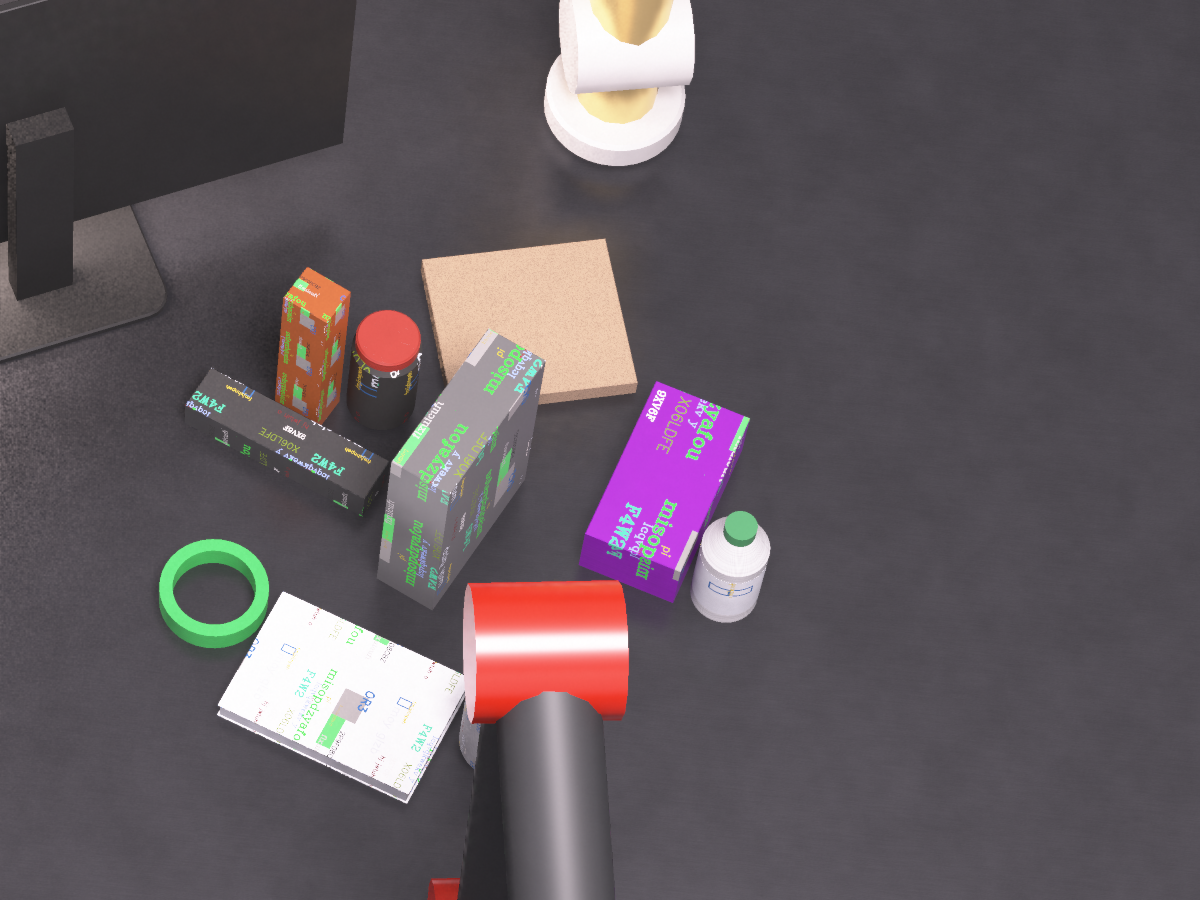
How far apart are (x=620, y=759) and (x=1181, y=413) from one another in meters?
0.666

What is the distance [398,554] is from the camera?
4.454 m

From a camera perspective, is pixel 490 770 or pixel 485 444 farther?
pixel 485 444

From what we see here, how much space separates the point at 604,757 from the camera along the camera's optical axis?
12.473 feet

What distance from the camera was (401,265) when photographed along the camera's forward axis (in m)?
4.682

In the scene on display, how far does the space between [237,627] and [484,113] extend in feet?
2.052

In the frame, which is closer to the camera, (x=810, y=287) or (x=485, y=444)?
(x=485, y=444)

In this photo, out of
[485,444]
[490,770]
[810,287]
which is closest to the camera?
[490,770]

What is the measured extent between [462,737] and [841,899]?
0.370m

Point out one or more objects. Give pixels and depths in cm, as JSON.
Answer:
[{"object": "box", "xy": [286, 441], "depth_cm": 453.7}]

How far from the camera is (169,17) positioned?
4.345 meters

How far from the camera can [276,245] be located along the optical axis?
4680 mm

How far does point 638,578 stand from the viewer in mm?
4520

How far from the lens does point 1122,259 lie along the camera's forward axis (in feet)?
15.638

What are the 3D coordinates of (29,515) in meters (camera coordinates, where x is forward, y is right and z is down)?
(4.512, -0.524, 0.060)

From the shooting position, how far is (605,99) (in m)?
4.711

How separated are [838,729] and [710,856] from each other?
17.8cm

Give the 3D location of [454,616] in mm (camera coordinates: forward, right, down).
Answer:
(4505, -134, 153)
